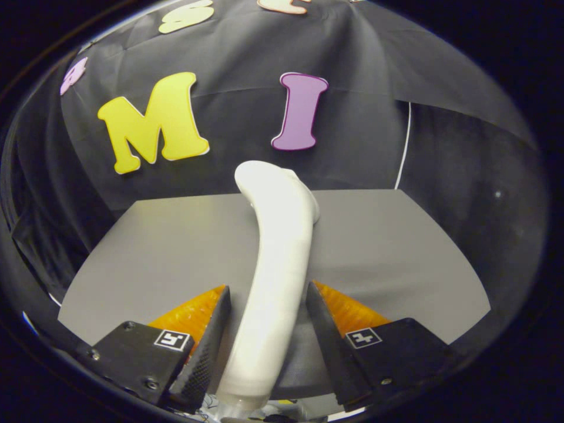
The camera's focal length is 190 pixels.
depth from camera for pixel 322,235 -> 8 in.
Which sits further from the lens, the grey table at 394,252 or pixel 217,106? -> Pixel 217,106.
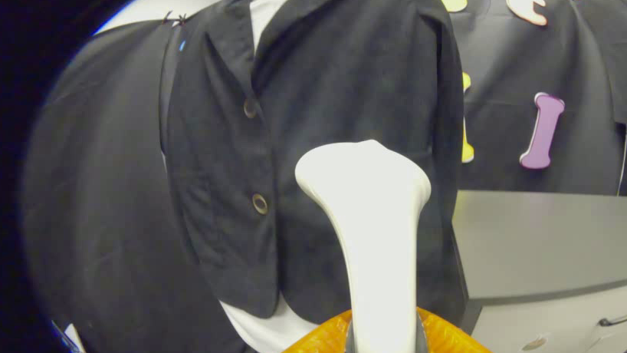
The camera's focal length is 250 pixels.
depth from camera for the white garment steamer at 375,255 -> 4 in.
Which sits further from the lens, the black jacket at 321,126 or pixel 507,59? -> Pixel 507,59.
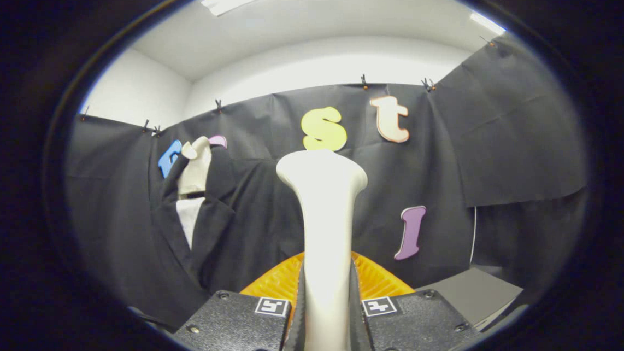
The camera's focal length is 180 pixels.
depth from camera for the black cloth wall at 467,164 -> 21 in.
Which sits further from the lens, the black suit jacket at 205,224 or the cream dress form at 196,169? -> The cream dress form.
